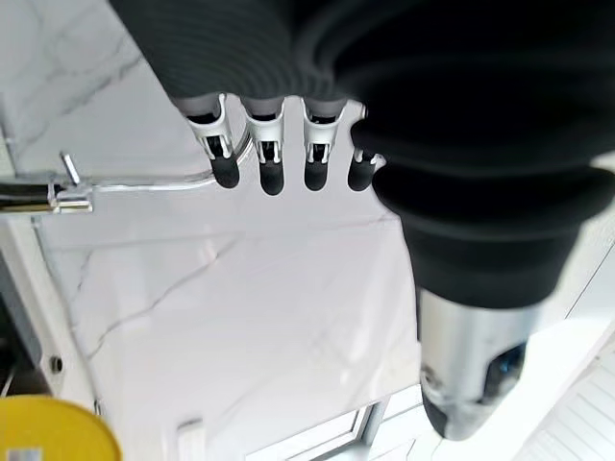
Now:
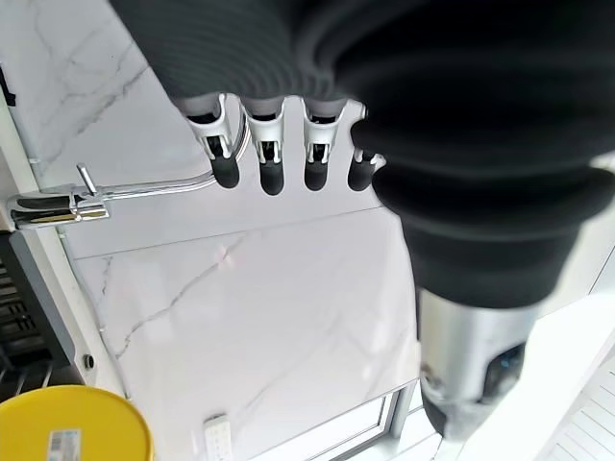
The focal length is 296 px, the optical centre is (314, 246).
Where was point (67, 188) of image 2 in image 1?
[47, 176]
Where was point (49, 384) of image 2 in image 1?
[10, 391]
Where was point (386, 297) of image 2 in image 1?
[375, 309]
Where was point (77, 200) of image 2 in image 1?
[57, 190]
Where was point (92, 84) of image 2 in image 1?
[85, 63]
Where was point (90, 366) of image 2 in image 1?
[58, 369]
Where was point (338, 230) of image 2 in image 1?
[334, 238]
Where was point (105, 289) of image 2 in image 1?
[81, 285]
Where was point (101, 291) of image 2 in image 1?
[76, 287]
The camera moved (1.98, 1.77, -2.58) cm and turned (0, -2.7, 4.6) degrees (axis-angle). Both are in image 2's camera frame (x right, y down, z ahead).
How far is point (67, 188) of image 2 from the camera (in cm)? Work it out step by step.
In image 1: (47, 176)
Lens distortion: small
Without the rotation = (47, 176) rotated by (0, 2.7, -4.6) degrees = (67, 199)
Disparity in y = 199 - 188 = 11 px
Pixels from centre = 199 - 246 = -47 px
Depth = (focal length · move down - pixels from centre · move ahead) / disparity = (296 · 1.77 - (-47) · (-2.58)) / 11 = (523.92 - 121.26) / 11 = 402.66 / 11 = 36.6 cm
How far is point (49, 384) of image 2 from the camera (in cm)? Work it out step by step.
In image 1: (10, 391)
Lens distortion: too large to triangulate
Estimated depth ≈ 39.5 cm
